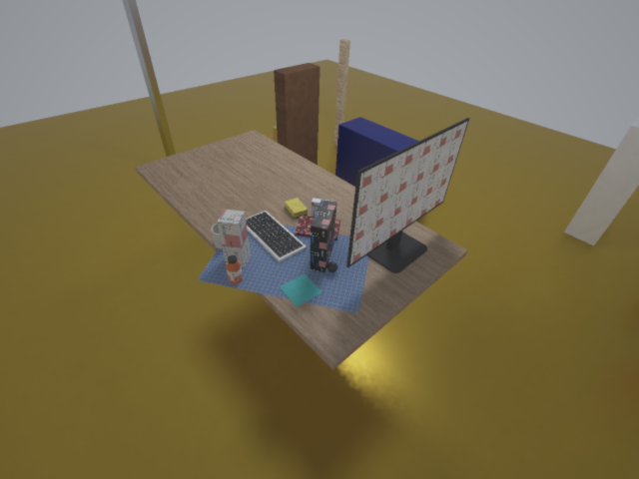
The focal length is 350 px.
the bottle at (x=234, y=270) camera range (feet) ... 3.9
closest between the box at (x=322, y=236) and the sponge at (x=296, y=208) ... box
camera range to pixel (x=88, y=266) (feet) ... 7.8
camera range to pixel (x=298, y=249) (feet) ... 4.4
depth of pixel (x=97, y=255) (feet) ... 8.0
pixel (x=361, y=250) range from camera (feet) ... 3.8
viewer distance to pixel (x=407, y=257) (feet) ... 4.4
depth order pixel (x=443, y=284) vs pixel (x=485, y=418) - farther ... pixel (x=443, y=284)
